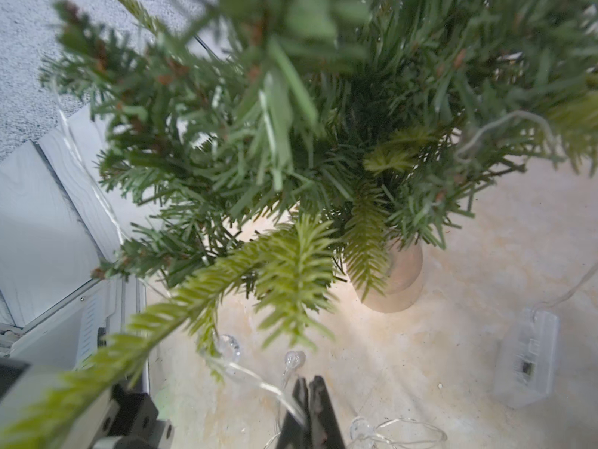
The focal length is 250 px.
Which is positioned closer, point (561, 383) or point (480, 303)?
point (561, 383)

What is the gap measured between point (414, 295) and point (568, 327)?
12.5 cm

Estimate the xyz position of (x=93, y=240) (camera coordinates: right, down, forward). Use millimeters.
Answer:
(-356, 27, 453)

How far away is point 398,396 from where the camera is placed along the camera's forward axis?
0.722 ft

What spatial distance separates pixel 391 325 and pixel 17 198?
1.736ft

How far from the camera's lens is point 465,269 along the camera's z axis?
257 millimetres

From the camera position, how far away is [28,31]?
30.2 cm

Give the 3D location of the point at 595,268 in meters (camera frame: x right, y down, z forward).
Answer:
(0.269, 0.036, 0.211)

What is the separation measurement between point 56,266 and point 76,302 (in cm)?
7.1

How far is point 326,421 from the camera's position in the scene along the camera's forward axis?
0.068 meters

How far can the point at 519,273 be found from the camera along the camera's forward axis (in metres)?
0.236

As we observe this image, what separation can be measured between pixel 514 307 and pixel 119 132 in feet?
1.021

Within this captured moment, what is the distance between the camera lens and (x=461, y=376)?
0.687ft

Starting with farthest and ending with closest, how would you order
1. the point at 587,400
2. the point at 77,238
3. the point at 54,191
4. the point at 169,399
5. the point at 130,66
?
the point at 77,238 → the point at 54,191 → the point at 169,399 → the point at 587,400 → the point at 130,66

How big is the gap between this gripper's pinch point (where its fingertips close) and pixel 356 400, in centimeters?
17.9

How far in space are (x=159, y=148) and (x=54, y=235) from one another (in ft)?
1.592

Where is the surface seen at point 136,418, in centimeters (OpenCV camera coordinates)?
(-8.1, 9.0, 12.4)

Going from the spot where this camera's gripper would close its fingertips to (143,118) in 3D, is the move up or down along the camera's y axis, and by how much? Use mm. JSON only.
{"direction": "up", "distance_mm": 87}

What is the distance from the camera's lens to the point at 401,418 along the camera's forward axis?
21.0cm

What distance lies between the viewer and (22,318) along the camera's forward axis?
1.581 ft

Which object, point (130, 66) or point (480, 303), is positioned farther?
point (480, 303)

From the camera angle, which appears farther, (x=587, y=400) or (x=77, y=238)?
(x=77, y=238)

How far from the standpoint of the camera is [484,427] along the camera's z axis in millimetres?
187

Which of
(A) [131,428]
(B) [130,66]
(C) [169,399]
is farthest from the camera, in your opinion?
(C) [169,399]

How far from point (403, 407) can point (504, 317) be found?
12.2 cm

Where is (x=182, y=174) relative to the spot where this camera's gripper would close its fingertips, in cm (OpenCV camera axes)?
(-4.7, -7.2, 0.2)

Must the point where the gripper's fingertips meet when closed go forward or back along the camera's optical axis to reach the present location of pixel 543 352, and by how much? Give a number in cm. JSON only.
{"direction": "forward", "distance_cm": 5.4}
